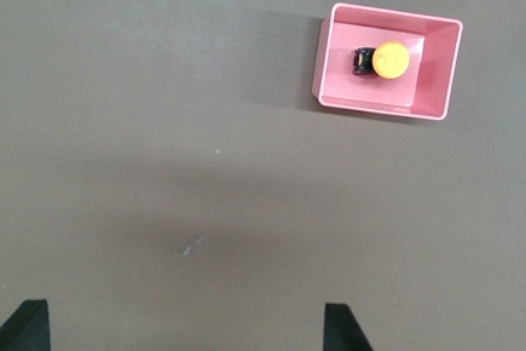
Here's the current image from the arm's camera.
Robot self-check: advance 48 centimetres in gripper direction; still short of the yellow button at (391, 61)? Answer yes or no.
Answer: no
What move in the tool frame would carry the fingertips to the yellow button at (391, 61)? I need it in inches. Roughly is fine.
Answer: The fingertips will meet the yellow button at (391, 61) after a gripper-frame move of 7 inches right, 4 inches up and 13 inches forward.
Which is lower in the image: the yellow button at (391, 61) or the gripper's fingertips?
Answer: The gripper's fingertips are lower in the image.
